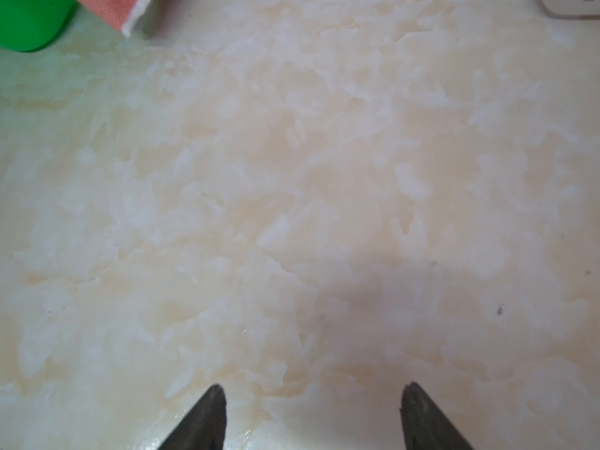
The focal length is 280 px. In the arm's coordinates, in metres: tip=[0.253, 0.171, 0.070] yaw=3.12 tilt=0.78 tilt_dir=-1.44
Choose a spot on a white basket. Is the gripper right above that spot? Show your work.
White basket: at (587, 9)
Spot straight below the gripper: (325, 376)
Offset right in the image ~ 0.165 m
Offset up in the image ~ 0.195 m
Image right, in the arm's axes = (cos(yaw), sin(yaw)) = (cos(3.12), sin(3.12)) = (-1.000, 0.022)
Image up, in the arm's axes = (-sin(yaw), cos(yaw)) = (-0.022, -1.000)
Move = offset right * image right + offset up * image up = 0.165 * (-1.000, 0.022) + 0.195 * (-0.022, -1.000) = (-0.169, -0.191) m
Target = tip + move = (0.253, 0.171) + (-0.169, -0.191) = (0.084, -0.020) m
Distance to move = sqrt((-0.169)**2 + (-0.191)**2) = 0.255 m
Lined up (within 0.02 m)? 0.255 >= 0.02, so no
